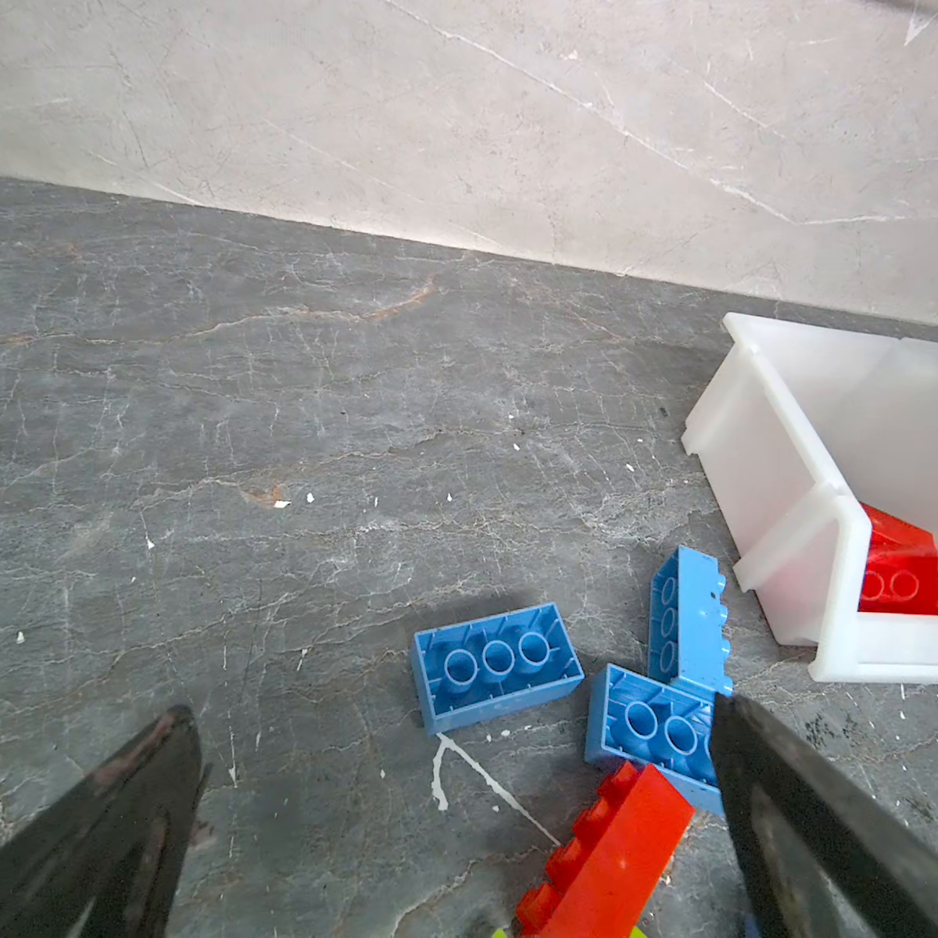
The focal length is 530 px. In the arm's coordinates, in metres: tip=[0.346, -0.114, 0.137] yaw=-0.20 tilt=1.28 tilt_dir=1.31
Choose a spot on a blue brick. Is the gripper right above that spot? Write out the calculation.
Blue brick: pixel (492, 660)
Going straight down, the gripper lands at: (393, 882)
Offset right in the picture ≈ 0.035 m
Offset up in the picture ≈ 0.066 m
Picture right, in the arm's axes = (cos(yaw), sin(yaw)) = (cos(-0.20), sin(-0.20)) = (0.980, -0.199)
Picture up, in the arm's axes = (-sin(yaw), cos(yaw)) = (0.199, 0.980)
Move = offset right × picture right + offset up × picture up = 0.035 × (0.980, -0.199) + 0.066 × (0.199, 0.980) = (0.047, 0.058) m
Target = tip + move = (0.346, -0.114) + (0.047, 0.058) = (0.393, -0.056) m
Length of the move = √(0.047² + 0.058²) = 0.075 m
Lined up (within 0.02 m)? 0.075 ≥ 0.02, so no
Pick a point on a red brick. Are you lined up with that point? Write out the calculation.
Red brick: pixel (605, 852)
Going straight down, the gripper lands at: (393, 882)
Offset right in the picture ≈ 0.064 m
Offset up in the picture ≈ 0.003 m
Picture right, in the arm's axes = (cos(yaw), sin(yaw)) = (cos(-0.20), sin(-0.20)) = (0.980, -0.199)
Picture up, in the arm's axes = (-sin(yaw), cos(yaw)) = (0.199, 0.980)
Move = offset right × picture right + offset up × picture up = 0.064 × (0.980, -0.199) + 0.003 × (0.199, 0.980) = (0.063, -0.010) m
Target = tip + move = (0.346, -0.114) + (0.063, -0.010) = (0.409, -0.124) m
Length of the move = √(0.063² + (-0.010)²) = 0.064 m
Lined up (within 0.02 m)? 0.064 ≥ 0.02, so no
